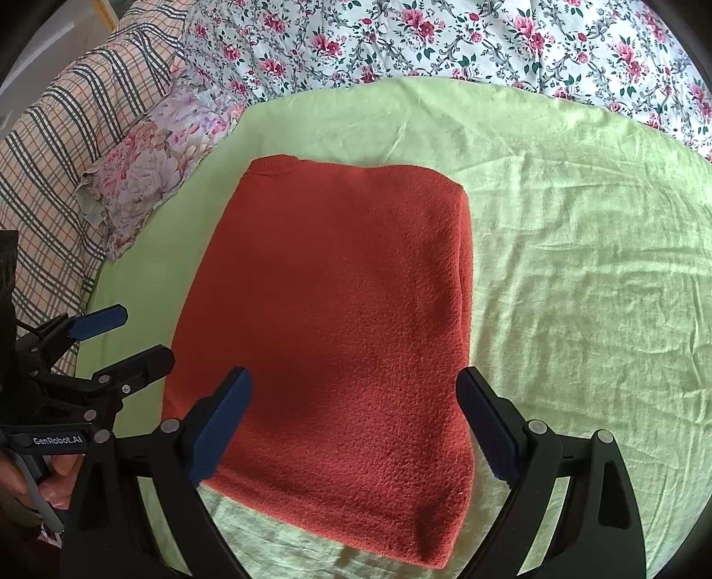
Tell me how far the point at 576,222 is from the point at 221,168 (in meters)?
0.514

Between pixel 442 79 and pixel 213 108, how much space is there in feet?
1.646

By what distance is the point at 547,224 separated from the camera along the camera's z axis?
191mm

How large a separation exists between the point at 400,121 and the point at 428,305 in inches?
9.75

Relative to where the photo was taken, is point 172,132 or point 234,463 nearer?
point 234,463

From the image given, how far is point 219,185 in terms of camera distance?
0.383m

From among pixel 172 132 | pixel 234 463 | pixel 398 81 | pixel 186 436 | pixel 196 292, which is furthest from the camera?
pixel 172 132

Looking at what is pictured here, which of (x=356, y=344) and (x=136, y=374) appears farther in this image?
(x=356, y=344)

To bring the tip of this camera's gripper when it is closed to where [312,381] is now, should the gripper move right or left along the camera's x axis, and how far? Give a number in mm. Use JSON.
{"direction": "left", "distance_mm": 26}

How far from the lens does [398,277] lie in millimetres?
174

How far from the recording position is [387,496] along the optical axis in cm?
11.9

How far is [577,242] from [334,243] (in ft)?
0.673

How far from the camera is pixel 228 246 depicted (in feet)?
0.724

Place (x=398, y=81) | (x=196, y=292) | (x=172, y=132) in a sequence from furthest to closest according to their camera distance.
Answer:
(x=172, y=132)
(x=398, y=81)
(x=196, y=292)

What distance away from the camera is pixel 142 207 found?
44.8 centimetres

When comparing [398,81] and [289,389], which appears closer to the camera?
[289,389]

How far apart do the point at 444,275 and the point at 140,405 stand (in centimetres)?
34.1

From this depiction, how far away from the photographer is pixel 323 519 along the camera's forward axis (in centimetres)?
11.9

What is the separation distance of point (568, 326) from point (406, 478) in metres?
0.149

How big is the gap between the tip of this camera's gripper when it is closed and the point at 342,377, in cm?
2.7

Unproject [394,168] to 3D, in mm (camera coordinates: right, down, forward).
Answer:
(35, -110, 223)

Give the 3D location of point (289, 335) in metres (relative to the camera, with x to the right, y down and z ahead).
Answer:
(-0.042, 0.027, 0.173)

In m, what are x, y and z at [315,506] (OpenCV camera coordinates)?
(-0.023, 0.124, 0.124)

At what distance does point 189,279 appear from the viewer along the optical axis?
30.5 centimetres

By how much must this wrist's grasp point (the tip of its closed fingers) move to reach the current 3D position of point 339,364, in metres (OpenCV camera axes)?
(-0.010, 0.005, 0.026)

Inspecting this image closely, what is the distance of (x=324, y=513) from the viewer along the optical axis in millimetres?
121

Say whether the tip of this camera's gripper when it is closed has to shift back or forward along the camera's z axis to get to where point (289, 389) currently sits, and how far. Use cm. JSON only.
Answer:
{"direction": "forward", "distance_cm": 2.8}
